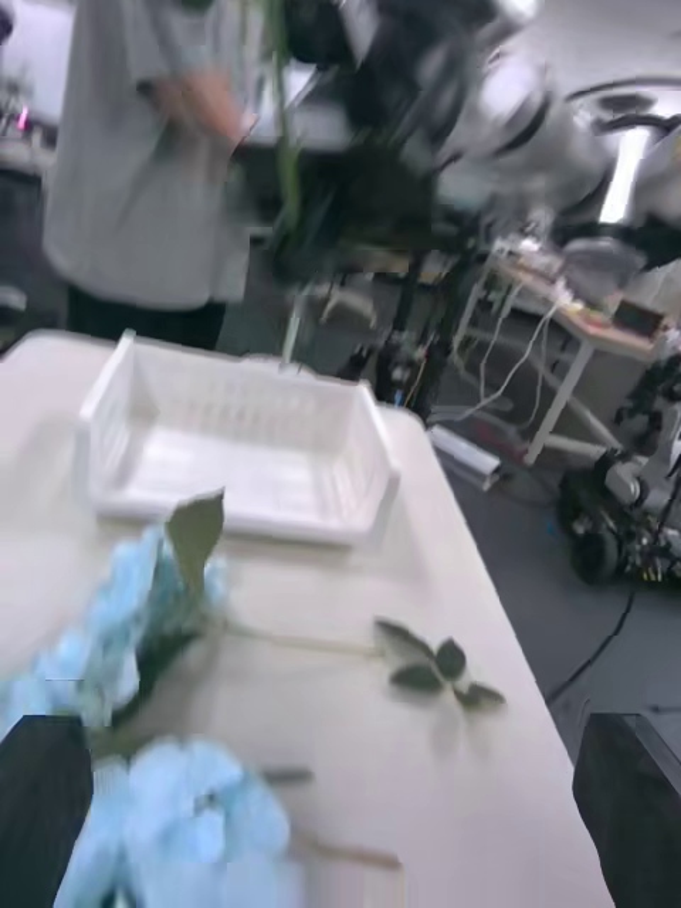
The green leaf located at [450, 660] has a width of 4 centimetres.
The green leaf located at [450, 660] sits 58 centimetres from the camera.
